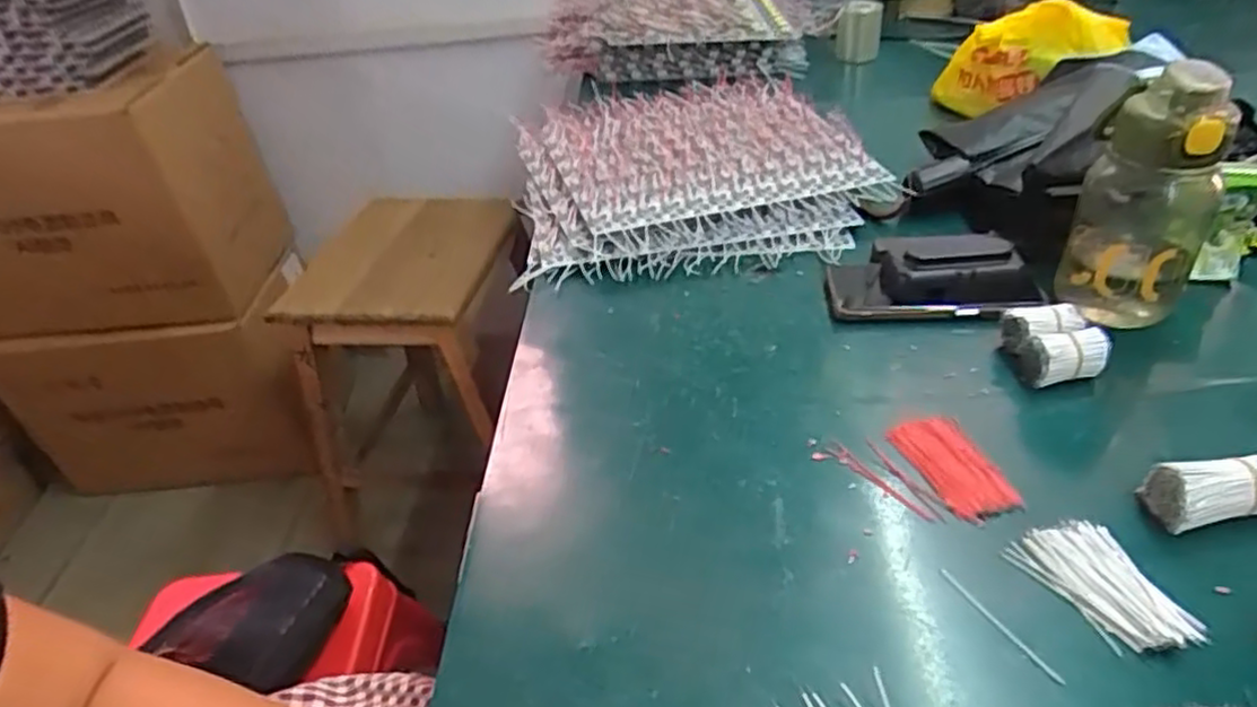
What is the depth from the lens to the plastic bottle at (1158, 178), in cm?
54.3
